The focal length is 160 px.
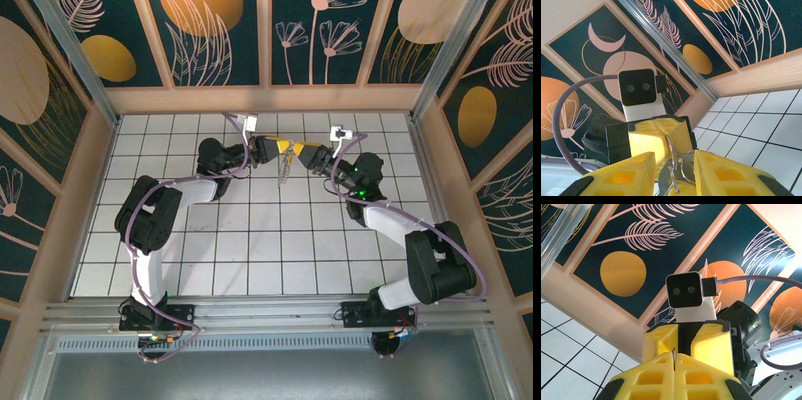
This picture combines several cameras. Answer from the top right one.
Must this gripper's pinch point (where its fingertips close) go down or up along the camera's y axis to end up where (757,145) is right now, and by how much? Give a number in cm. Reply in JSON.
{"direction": "down", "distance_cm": 8.8}

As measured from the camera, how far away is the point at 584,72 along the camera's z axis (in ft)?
2.333

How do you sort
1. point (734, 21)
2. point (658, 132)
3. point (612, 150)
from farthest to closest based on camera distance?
1. point (734, 21)
2. point (612, 150)
3. point (658, 132)

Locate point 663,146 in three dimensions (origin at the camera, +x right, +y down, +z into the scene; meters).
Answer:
(-0.005, 0.032, 0.109)

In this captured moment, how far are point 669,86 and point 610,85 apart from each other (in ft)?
0.929

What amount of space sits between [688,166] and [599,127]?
0.181 meters

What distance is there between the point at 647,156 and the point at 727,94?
2.605ft

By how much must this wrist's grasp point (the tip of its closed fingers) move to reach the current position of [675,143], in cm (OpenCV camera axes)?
(0.1, -0.2, 2.5)

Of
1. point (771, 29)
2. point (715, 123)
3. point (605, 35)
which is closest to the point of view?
point (771, 29)

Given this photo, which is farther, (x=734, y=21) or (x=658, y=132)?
(x=734, y=21)

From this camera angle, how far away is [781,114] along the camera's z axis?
1.477ft

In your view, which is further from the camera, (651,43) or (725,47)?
(651,43)

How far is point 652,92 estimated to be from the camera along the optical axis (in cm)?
19.8

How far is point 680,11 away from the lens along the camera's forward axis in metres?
0.609

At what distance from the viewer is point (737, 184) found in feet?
0.189

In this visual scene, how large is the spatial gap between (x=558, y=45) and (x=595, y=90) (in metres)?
0.240

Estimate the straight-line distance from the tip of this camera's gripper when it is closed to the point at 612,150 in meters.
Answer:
0.106

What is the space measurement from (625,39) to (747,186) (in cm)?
82.6

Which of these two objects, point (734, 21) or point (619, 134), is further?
point (734, 21)

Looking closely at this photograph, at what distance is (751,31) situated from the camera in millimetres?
472

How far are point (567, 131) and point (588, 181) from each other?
74.6cm

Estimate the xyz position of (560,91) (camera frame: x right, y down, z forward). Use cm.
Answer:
(-46.9, -3.4, 67.7)

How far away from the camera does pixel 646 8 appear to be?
73.7 centimetres

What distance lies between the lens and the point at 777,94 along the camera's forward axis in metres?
0.523

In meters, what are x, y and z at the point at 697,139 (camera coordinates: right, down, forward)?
(0.111, 0.172, 0.690)

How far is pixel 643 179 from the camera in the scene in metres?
0.062

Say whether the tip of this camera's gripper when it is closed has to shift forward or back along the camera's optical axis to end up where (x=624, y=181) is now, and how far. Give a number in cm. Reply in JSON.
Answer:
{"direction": "back", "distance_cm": 2.3}
